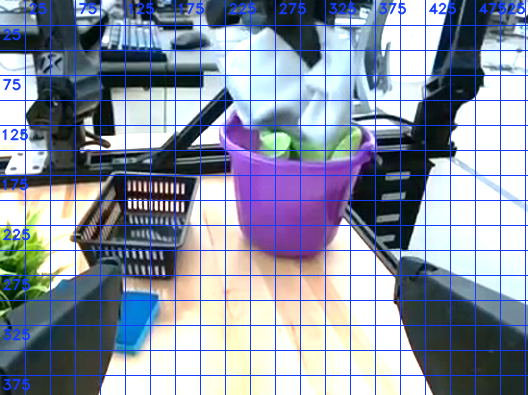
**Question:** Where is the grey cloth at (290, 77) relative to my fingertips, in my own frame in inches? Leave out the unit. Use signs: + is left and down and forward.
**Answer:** [-2.1, -0.8, 13.2]

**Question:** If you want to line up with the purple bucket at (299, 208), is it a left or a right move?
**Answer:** right

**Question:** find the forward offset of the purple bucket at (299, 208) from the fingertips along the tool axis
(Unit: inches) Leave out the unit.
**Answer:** 13.0

